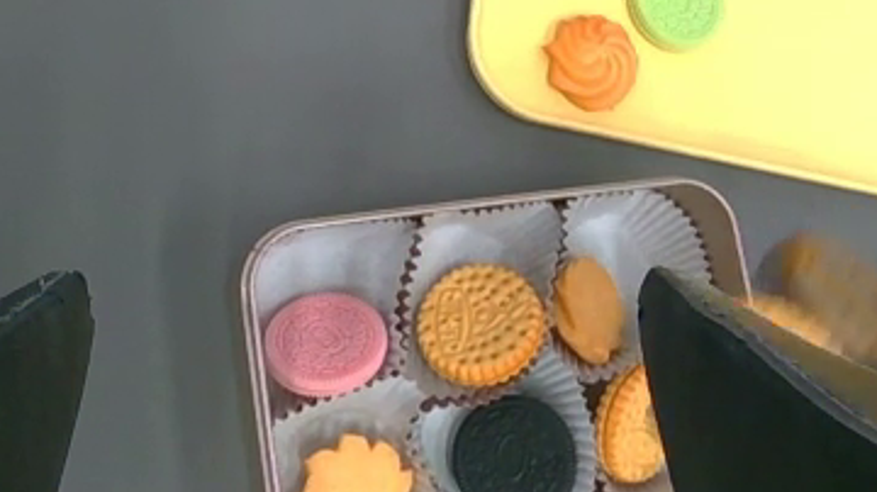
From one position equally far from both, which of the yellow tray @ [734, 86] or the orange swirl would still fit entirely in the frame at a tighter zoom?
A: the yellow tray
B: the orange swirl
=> B
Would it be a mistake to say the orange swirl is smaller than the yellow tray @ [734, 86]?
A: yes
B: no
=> B
